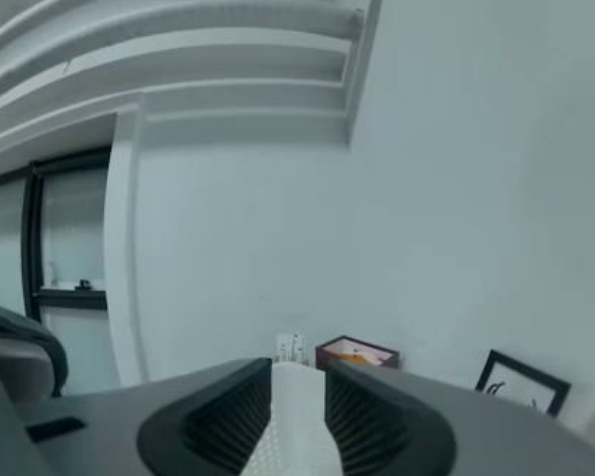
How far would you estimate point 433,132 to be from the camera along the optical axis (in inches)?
15.77

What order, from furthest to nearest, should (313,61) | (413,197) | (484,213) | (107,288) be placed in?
(313,61)
(107,288)
(413,197)
(484,213)

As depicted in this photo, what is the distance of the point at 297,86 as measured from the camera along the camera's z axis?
84.0 centimetres

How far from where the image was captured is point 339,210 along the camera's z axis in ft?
2.785

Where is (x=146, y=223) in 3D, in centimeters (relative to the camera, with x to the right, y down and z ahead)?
(-55.6, -6.0, 71.6)

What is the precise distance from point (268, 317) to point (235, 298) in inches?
5.61

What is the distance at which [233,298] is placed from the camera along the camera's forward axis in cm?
76.1

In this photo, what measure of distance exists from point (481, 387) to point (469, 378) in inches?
2.60

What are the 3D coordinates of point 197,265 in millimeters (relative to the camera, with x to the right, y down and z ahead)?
(-362, 97, 745)

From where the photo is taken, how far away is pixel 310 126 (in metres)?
0.845

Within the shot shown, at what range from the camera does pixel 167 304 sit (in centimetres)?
71.7

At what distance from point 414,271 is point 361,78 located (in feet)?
2.266

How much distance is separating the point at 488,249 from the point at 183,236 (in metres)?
0.856

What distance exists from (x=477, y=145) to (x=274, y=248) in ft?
2.176

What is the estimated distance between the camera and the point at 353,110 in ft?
2.527

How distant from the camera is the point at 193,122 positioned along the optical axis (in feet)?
2.495

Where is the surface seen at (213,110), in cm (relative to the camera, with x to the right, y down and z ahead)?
(-33.0, -50.8, 77.6)

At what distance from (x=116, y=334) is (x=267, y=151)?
0.902 m

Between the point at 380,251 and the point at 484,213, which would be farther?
the point at 380,251

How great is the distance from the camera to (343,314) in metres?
0.827

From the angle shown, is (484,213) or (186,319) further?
(186,319)

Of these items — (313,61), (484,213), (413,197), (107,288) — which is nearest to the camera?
(484,213)

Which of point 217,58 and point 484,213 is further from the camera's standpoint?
point 217,58
